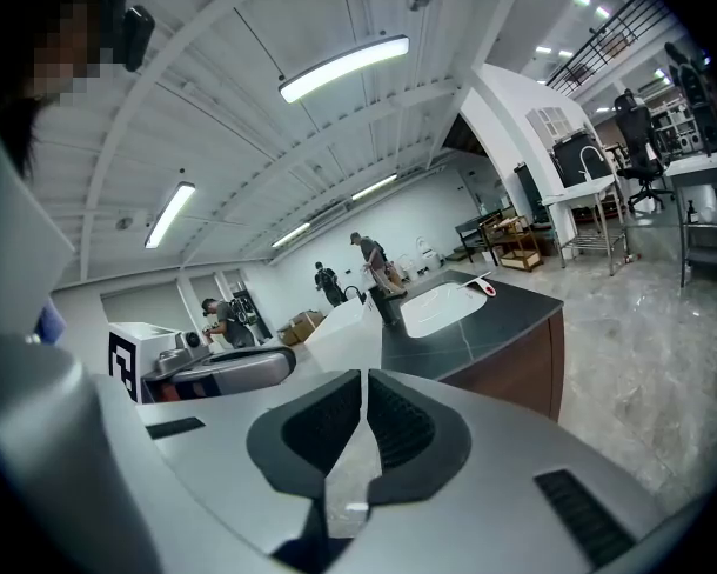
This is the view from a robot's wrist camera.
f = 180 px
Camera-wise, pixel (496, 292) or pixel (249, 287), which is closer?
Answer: Pixel (496, 292).
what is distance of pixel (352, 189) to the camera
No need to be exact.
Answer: 14 ft.
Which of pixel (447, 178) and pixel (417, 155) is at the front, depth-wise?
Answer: Pixel (417, 155).
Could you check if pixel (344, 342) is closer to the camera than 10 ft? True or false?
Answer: True.
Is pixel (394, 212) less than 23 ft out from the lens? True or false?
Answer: True.
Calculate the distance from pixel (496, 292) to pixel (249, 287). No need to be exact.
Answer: 18 ft.
